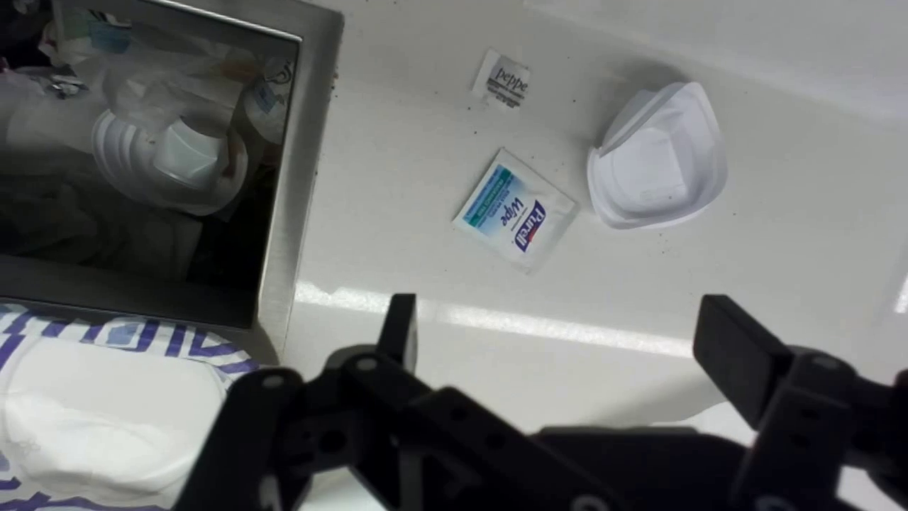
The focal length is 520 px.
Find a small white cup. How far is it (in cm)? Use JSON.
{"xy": [655, 163], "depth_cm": 29.8}
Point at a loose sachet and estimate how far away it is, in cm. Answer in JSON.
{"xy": [518, 211], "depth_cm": 30.2}
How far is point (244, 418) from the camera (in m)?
0.096
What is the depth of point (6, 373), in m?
0.251
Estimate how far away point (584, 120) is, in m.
0.301
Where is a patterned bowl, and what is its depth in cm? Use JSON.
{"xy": [176, 340], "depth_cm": 23.5}
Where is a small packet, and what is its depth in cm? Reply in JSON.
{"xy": [502, 82], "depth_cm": 28.6}
